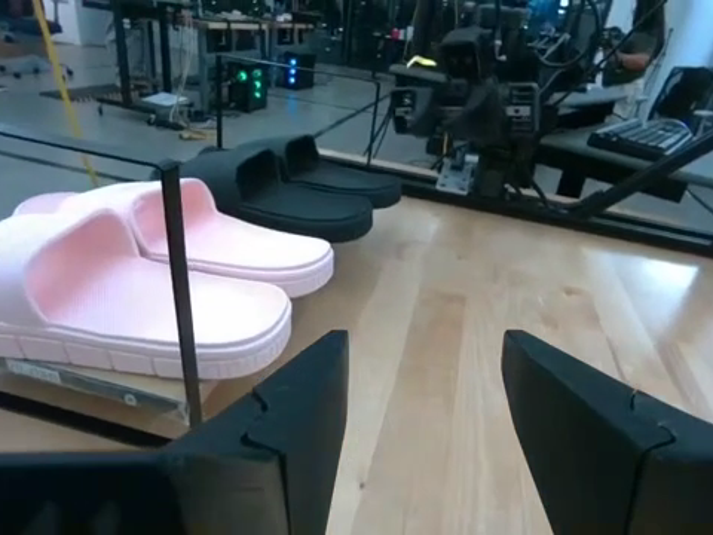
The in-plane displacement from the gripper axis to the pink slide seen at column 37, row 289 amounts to 20.3 cm left and 4.3 cm down.
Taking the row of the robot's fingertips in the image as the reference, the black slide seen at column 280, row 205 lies above it.
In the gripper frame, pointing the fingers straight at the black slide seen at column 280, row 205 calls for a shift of 11.5 cm left and 4.3 cm down.
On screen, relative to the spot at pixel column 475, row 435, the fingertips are higher.
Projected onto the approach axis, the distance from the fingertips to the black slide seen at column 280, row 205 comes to 36.0 cm.
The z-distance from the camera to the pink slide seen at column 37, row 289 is 26.2 cm.
